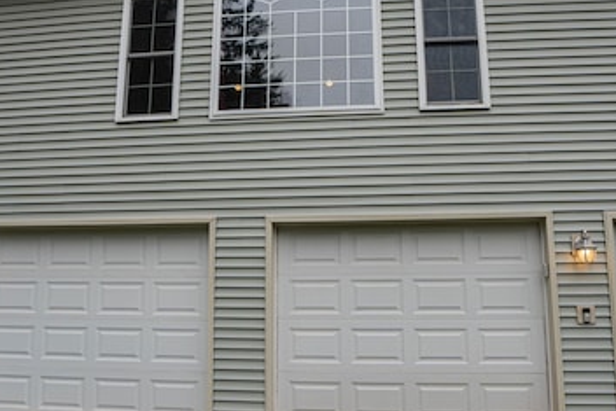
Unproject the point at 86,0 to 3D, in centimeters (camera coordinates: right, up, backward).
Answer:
(-283, 263, -645)

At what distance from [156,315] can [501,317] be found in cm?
386

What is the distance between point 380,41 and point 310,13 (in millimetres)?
946

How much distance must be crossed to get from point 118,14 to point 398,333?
5185 mm

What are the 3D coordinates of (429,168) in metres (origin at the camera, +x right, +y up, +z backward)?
(1.36, 0.41, -5.52)

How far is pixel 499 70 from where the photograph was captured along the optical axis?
5.62 meters

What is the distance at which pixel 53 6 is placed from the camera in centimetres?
648

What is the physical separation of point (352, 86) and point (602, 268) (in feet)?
11.0

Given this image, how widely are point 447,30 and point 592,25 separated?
1.62 metres

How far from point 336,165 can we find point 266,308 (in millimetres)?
1785

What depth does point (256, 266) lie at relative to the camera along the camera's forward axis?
5605mm

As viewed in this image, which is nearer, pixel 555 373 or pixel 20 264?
pixel 555 373

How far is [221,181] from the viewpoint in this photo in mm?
5808

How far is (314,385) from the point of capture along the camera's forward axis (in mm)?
5457

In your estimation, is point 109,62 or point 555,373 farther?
point 109,62

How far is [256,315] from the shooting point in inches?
217

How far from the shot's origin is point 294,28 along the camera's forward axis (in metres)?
6.08

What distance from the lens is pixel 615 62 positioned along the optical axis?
5.50 metres

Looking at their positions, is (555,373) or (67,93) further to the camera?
(67,93)

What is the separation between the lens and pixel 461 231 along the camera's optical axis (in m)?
5.53

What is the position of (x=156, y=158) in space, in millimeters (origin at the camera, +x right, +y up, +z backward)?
(-1786, 562, -5948)
